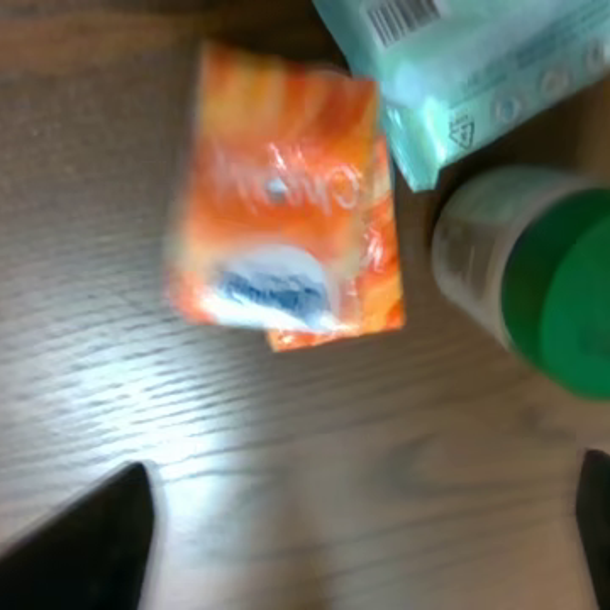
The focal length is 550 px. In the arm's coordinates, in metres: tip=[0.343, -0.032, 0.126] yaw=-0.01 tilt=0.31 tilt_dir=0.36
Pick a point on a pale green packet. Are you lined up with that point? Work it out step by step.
Pale green packet: at (473, 61)
Where the gripper would land: (272, 322)
Error right in the image ~ 0.074 m
Error up in the image ~ 0.083 m
Image right, in the arm's axes = (cos(yaw), sin(yaw)) = (cos(-0.01), sin(-0.01)) = (1.000, -0.010)
Image up, in the arm's axes = (-sin(yaw), cos(yaw)) = (0.010, 1.000)
Move = error right * image right + error up * image up = 0.074 * (1.000, -0.010) + 0.083 * (0.010, 1.000) = (0.075, 0.082) m
Target = tip + move = (0.343, -0.032) + (0.075, 0.082) = (0.418, 0.050) m
Distance to move = sqrt(0.075**2 + 0.082**2) = 0.111 m
Lined up (within 0.02 m)? 0.111 >= 0.02, so no
